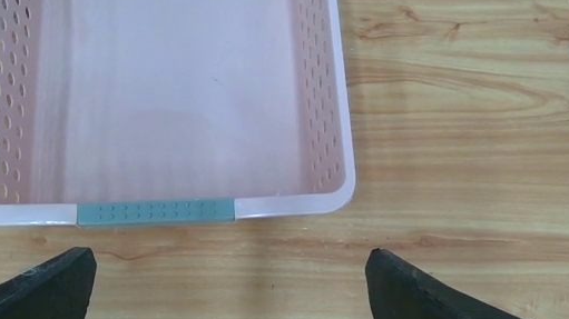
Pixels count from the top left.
| forward end effector travel left to the pink basket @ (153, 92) | 20 centimeters |
| the pink basket lateral side vs the fingertips | left |
